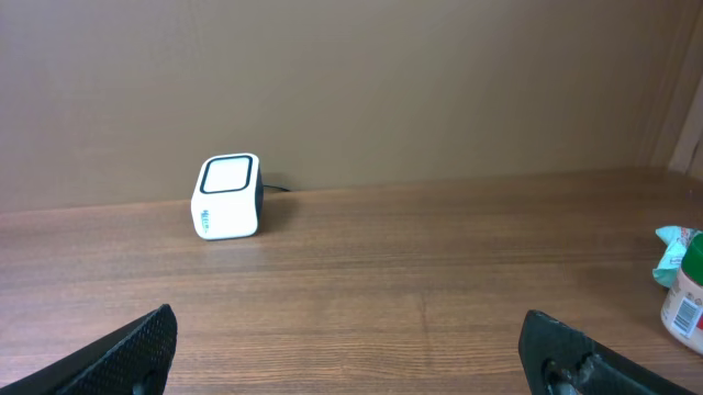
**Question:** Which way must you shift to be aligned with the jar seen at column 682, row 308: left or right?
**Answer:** Right

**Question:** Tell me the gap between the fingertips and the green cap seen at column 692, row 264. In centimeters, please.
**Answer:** 33.8 centimetres

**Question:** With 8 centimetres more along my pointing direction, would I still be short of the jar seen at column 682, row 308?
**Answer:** Yes

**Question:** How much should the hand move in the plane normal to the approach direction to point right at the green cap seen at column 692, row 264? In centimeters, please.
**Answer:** 27.7 centimetres right, 9.8 centimetres down

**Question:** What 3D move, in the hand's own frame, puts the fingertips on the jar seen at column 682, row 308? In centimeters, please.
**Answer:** 27.5 centimetres right, 13.5 centimetres down, 15.8 centimetres forward

